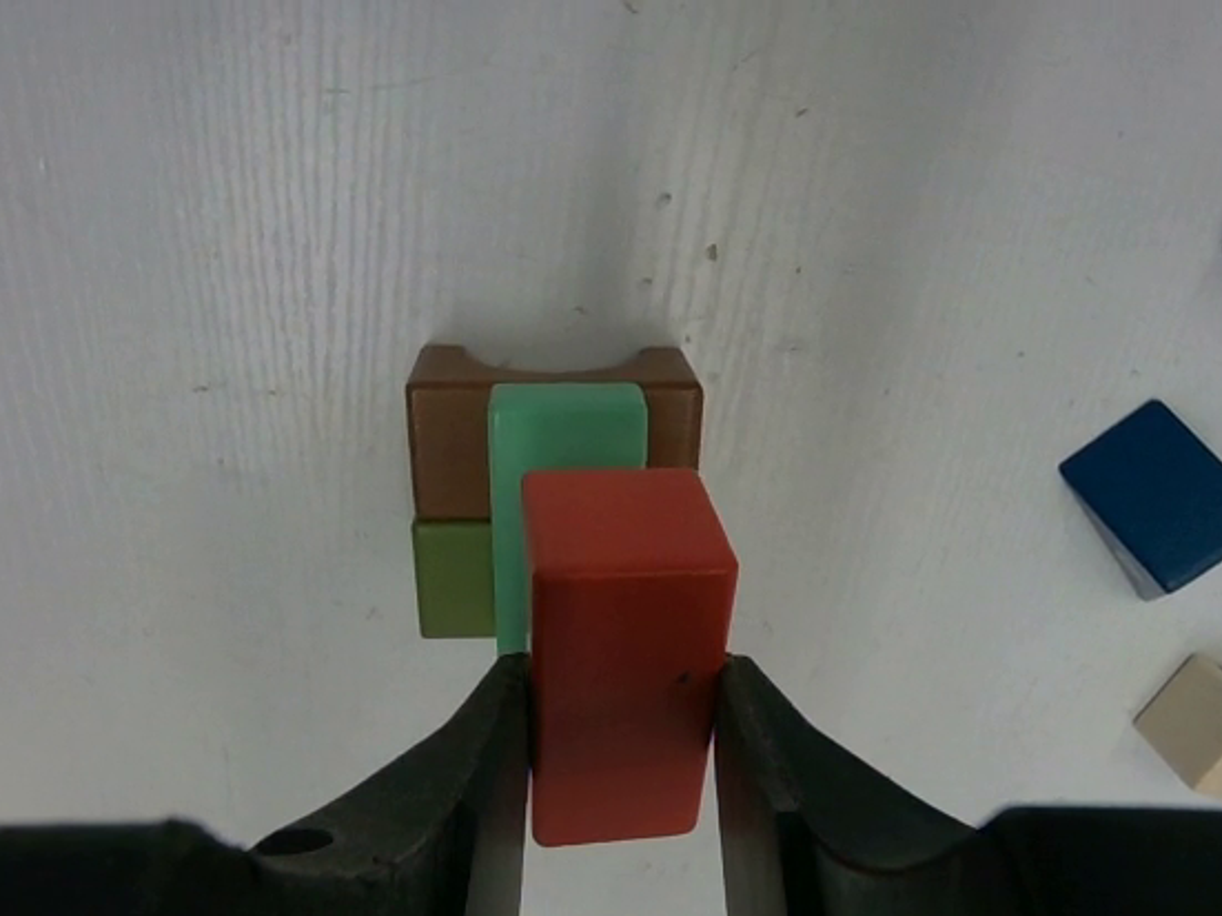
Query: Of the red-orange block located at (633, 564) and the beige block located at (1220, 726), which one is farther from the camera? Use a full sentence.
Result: Between the beige block located at (1220, 726) and the red-orange block located at (633, 564), the object deeper in the scene is the beige block.
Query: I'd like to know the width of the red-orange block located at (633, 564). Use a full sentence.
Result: For the red-orange block located at (633, 564), the width is 1.1 inches.
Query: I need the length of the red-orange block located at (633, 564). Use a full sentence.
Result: The maximum extent of the red-orange block located at (633, 564) is roughly 2.5 inches.
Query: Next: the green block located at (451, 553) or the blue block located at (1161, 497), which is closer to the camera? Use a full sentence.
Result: Looking at the green block located at (451, 553) and the blue block located at (1161, 497), what sits nearer the lens is the green block.
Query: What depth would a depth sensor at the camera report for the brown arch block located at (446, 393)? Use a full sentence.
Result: The camera is separated from the brown arch block located at (446, 393) by 6.7 inches.
